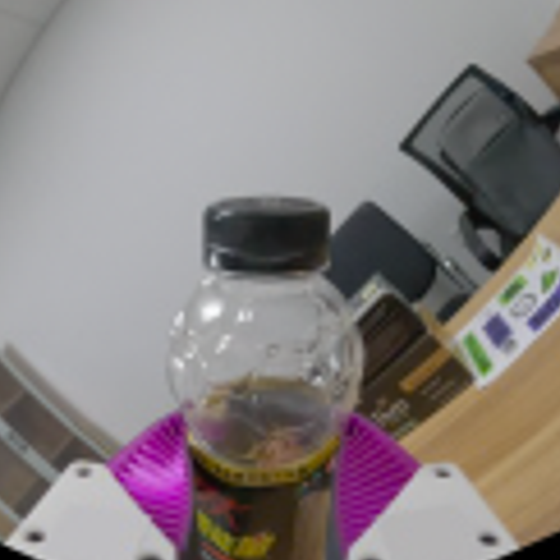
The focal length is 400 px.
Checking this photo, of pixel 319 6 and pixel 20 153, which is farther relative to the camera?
pixel 20 153

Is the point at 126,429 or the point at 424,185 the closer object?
the point at 424,185

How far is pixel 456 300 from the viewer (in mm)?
1351

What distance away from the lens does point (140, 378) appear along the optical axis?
198.3 centimetres

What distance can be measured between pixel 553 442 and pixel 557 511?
0.074 metres

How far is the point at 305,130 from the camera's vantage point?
154.5 cm

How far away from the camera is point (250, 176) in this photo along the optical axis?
162.8 centimetres

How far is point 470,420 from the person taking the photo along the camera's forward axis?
0.397 metres

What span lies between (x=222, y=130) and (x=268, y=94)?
0.247 meters

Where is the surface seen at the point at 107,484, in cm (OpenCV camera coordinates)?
(-4.4, 5.4, 8.7)

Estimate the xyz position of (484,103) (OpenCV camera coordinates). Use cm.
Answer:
(61.8, -51.7, 100.2)

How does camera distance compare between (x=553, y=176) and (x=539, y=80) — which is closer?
(x=553, y=176)

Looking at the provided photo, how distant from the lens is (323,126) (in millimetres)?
1531

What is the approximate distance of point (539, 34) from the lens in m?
1.259

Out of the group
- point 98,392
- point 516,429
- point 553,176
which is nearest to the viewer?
point 516,429

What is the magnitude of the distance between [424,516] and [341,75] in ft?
5.420

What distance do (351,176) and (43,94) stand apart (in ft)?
5.171

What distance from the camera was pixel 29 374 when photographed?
2095mm

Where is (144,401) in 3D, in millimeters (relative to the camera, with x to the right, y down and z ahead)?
(-728, 669, 2024)

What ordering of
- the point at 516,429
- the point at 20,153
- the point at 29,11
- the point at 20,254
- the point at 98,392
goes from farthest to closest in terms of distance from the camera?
the point at 98,392 → the point at 20,254 → the point at 20,153 → the point at 29,11 → the point at 516,429

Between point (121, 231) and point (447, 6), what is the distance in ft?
5.917

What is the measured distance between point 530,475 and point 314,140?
1484 millimetres

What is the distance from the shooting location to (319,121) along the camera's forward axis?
1528 mm
